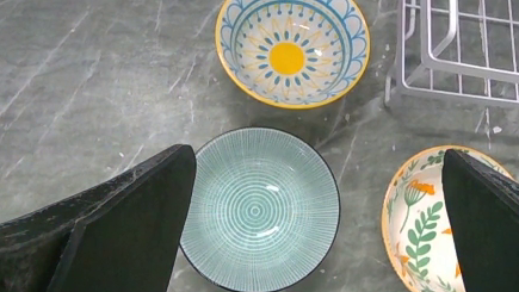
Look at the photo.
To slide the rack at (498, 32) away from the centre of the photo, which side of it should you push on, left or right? left
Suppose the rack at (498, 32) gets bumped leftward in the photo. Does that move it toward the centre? yes
